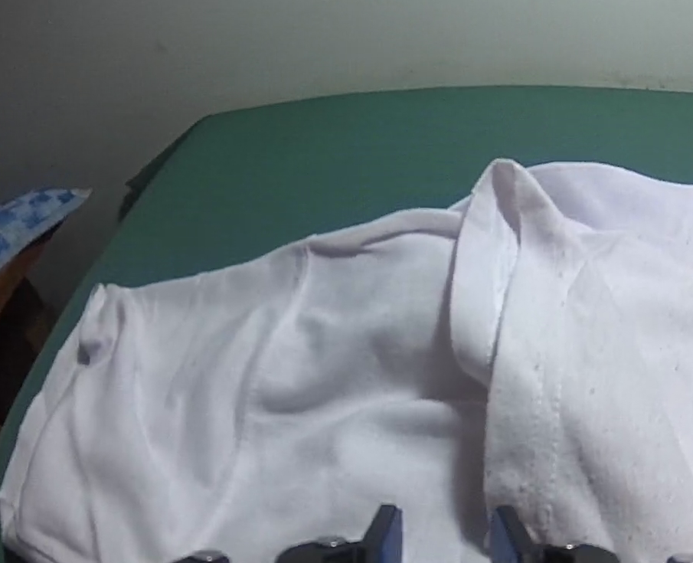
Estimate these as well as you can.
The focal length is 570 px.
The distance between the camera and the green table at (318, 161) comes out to 41.7 cm.
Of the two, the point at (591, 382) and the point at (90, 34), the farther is the point at (90, 34).
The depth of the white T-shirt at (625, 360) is 17.5 cm.
